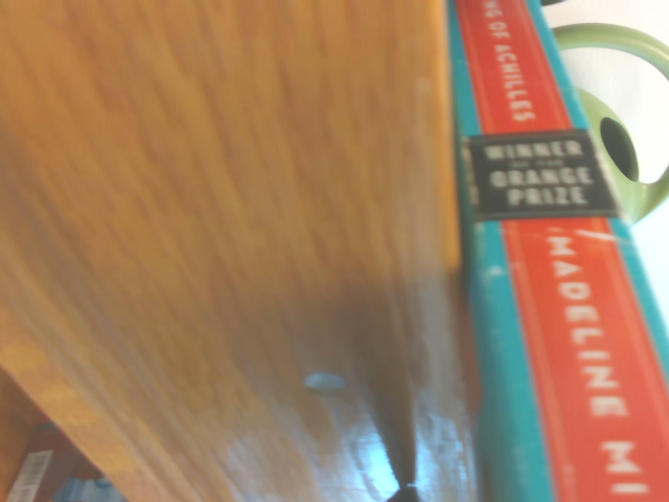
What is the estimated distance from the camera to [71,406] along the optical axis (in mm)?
147

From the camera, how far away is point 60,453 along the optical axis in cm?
45.9

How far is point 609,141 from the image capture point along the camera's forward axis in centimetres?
43.7

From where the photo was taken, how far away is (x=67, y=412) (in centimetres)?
15.0

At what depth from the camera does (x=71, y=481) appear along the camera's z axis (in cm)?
43.9
